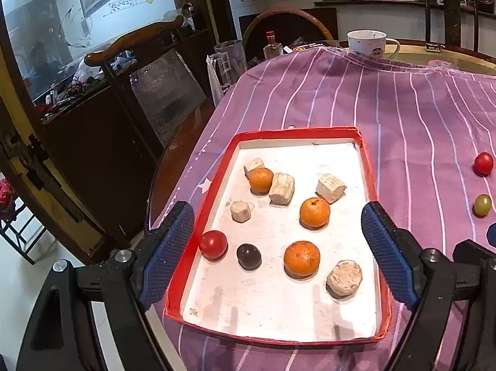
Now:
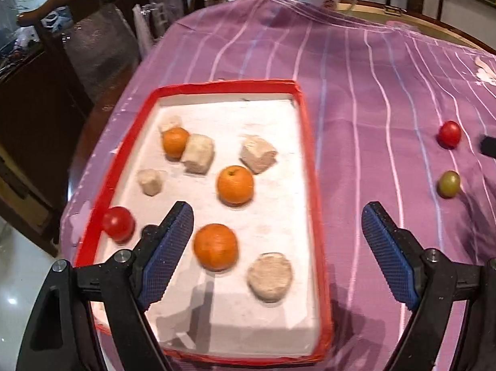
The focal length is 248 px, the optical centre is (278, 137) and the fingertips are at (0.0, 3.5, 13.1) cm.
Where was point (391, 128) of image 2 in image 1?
[435, 162]
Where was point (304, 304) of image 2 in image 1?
[370, 298]
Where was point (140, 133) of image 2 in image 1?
[226, 171]
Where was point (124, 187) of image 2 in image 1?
[215, 215]
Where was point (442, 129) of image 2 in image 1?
[477, 160]
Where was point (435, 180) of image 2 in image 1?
[471, 203]
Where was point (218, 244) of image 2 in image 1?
[306, 255]
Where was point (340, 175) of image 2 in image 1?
[395, 203]
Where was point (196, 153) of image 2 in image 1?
[281, 188]
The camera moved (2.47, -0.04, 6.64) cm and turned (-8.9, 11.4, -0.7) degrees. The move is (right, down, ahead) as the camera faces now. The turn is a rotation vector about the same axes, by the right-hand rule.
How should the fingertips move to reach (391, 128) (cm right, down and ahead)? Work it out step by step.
In image 1: (435, 162)
Lens distortion: too large to triangulate
Depth ≈ 28.5 cm
Right of the camera ≈ 14.1 cm
Down from the camera ≈ -1.1 cm
From the fingertips = (right, down, depth) − fingertips = (14.1, -1.1, 28.5) − (0.0, 3.5, 13.1) = (14.1, -4.6, 15.4) cm
Between the fingers? no
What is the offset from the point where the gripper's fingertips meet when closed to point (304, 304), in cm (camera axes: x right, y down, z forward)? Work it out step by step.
In image 1: (370, 298)
Lens distortion: too large to triangulate
Depth ≈ 15.4 cm
Right of the camera ≈ 1.9 cm
Down from the camera ≈ 12.5 cm
From the fingertips = (right, down, depth) − fingertips = (1.9, 12.5, 15.4) − (0.0, 3.5, 13.1) = (1.9, 9.0, 2.3) cm
Between the fingers? no
